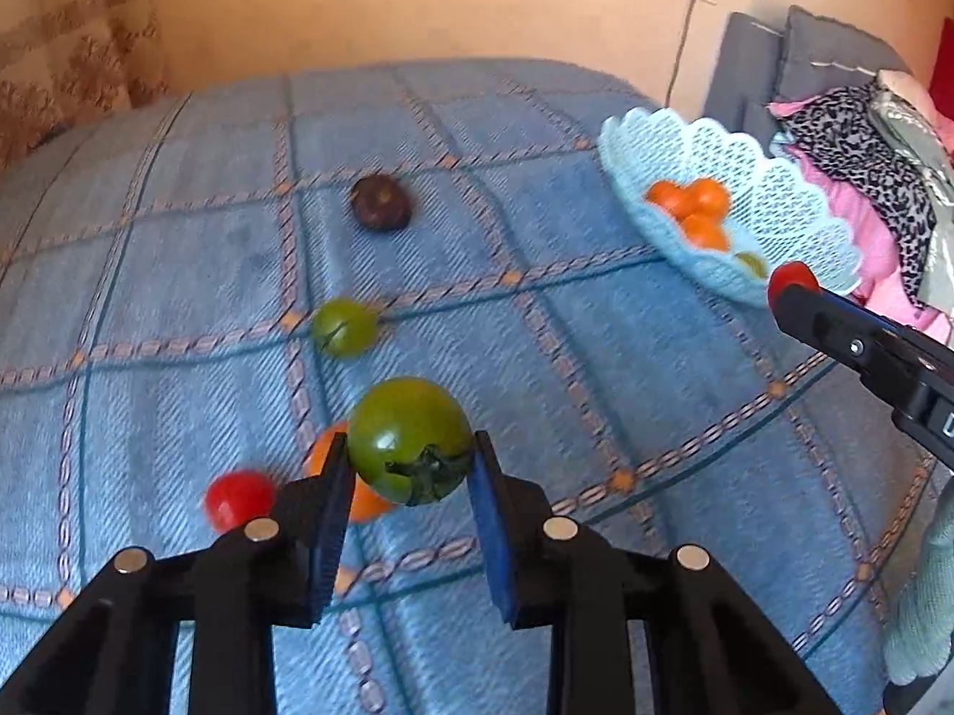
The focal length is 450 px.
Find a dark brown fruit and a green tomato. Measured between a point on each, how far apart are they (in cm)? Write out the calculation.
Dark brown fruit: pixel (381, 204), depth ≈ 26.4 cm
Green tomato: pixel (409, 436), depth ≈ 10.4 cm
Gap in the image plane ≈ 10.4 cm
Depth gap = 26.4 - 10.4 = 16.0 cm
Straight-line distance = √(gap in the image plane² + depth gap²) = √(10.4² + 16.0²) = 19.1 cm
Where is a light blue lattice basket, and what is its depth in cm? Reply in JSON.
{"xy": [779, 220], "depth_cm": 26.9}
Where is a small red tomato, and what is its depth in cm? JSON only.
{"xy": [236, 498], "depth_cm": 14.9}
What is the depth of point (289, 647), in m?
0.132
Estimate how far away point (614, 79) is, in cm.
48.4
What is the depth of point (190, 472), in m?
0.173
